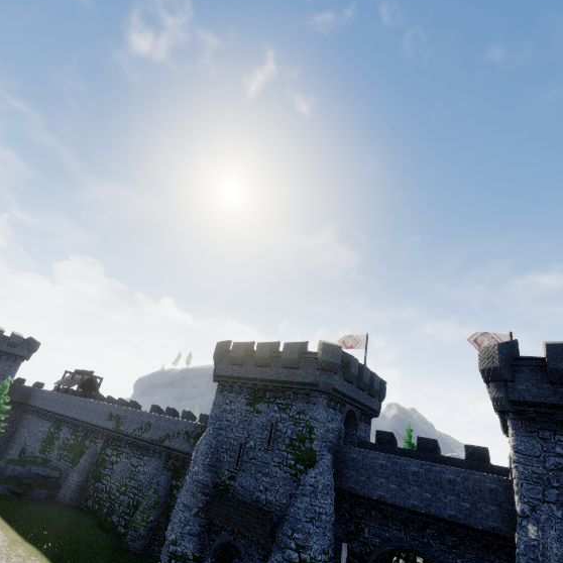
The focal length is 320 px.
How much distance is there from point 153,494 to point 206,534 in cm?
895

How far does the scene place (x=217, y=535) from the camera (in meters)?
20.5

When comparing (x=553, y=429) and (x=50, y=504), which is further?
(x=50, y=504)

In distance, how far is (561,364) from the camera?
14.8 metres

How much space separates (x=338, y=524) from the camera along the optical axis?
20029 millimetres

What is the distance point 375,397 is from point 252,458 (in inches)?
455

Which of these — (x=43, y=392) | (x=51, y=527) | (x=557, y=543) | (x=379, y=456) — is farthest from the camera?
(x=43, y=392)

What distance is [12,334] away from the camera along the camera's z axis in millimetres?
47425

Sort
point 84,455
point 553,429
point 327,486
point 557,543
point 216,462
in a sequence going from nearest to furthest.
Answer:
point 557,543, point 553,429, point 327,486, point 216,462, point 84,455

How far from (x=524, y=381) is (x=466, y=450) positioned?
8.78 meters

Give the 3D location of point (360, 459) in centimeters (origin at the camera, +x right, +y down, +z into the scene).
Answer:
(510, 1168, 2070)

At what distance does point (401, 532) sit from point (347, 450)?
16.5 ft

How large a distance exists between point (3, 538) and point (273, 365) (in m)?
23.2

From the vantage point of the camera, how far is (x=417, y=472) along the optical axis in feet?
61.6

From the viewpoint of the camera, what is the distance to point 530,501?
13.9m

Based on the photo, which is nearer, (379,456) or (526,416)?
(526,416)

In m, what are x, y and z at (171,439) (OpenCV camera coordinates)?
(-10.56, 15.18, 29.90)

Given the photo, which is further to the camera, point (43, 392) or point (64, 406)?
point (43, 392)

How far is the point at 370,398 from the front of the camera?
88.5ft

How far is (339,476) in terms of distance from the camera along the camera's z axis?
20864mm

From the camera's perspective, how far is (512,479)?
16.6m

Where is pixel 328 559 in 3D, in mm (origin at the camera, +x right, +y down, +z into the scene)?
(2550, 15375, 17268)

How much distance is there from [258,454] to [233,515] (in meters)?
3.75
